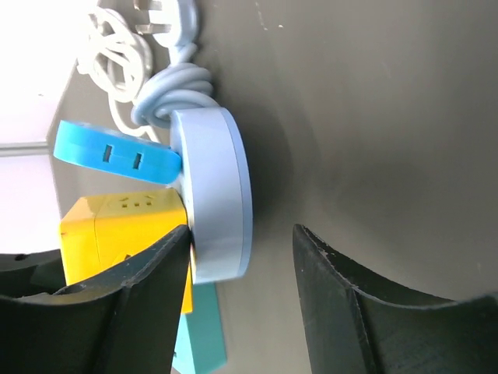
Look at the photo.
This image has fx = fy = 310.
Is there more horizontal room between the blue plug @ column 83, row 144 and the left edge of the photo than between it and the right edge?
no
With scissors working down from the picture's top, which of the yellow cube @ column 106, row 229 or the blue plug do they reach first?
the blue plug
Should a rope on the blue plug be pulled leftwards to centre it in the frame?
no
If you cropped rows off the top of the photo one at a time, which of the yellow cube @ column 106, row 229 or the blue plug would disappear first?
the blue plug
